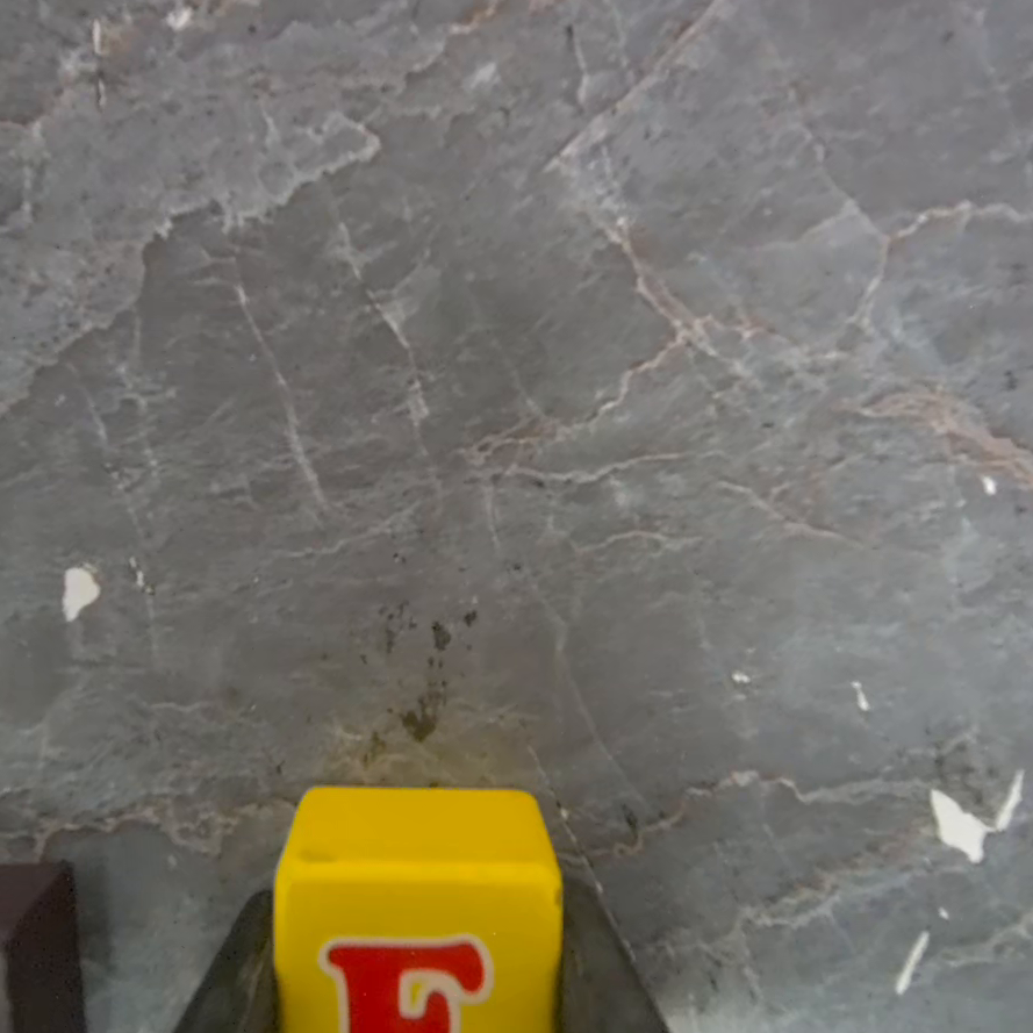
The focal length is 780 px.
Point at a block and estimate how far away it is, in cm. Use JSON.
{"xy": [417, 877], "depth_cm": 7.6}
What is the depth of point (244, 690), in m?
0.09
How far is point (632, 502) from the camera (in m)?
0.09
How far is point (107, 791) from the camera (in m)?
0.09
